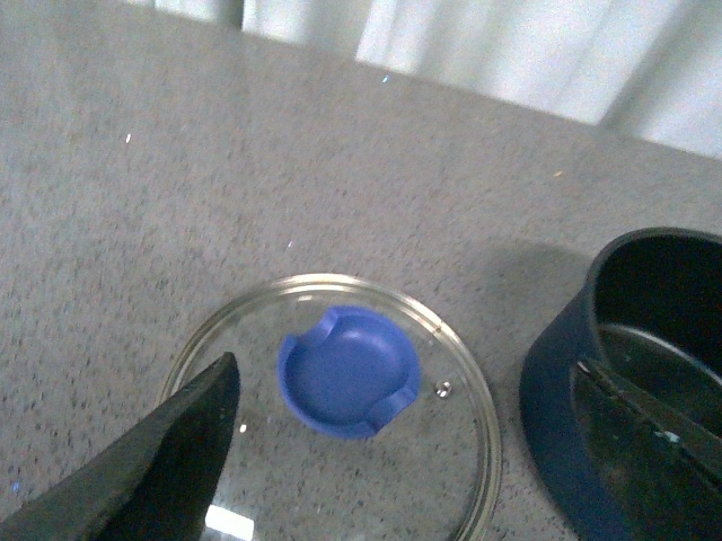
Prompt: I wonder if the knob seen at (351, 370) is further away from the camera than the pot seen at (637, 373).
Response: No

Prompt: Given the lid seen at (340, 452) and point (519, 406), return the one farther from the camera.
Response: Point (519, 406)

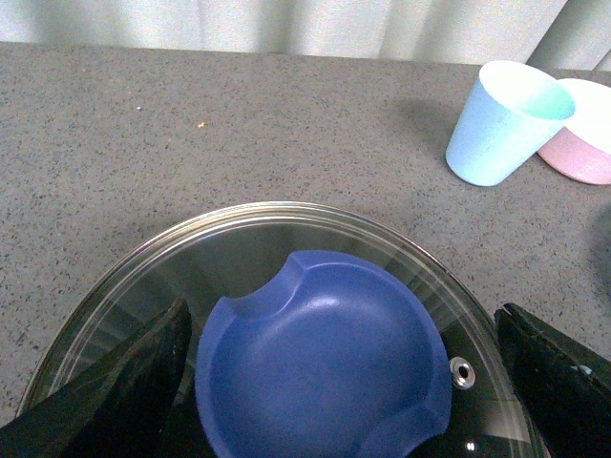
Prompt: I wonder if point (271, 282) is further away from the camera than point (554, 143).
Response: No

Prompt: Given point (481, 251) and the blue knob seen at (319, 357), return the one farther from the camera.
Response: Point (481, 251)

